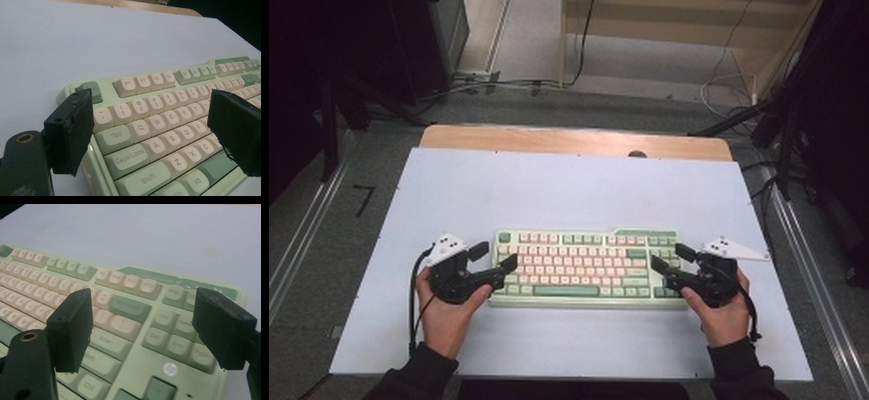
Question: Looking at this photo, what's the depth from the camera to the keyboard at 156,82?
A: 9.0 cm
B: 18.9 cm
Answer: B

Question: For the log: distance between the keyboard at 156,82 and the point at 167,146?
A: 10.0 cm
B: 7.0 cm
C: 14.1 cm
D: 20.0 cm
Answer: B

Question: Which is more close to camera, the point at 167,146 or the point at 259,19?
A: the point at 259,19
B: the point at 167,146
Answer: B

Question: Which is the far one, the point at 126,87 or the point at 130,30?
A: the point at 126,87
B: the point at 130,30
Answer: B

